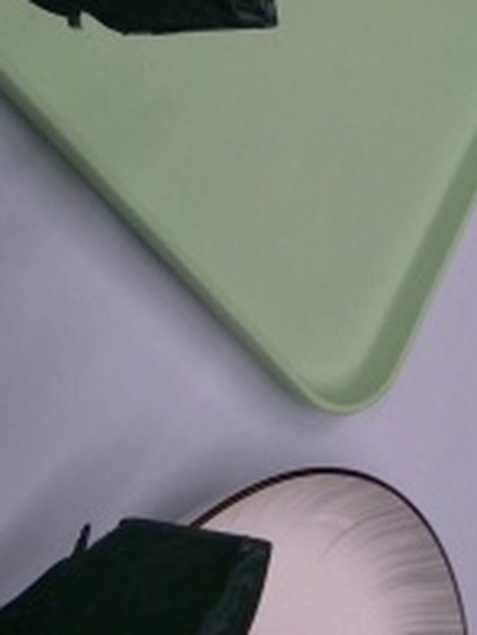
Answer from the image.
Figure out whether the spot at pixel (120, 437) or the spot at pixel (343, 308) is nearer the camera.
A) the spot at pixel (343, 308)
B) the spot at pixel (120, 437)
B

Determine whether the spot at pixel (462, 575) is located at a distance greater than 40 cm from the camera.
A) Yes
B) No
B

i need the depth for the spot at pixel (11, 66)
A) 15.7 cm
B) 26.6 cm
A

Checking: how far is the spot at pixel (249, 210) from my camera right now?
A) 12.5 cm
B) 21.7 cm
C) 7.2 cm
B

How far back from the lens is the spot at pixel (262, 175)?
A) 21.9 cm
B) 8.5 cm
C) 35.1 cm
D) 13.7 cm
A

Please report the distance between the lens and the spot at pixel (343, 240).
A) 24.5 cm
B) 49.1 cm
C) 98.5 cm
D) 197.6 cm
A

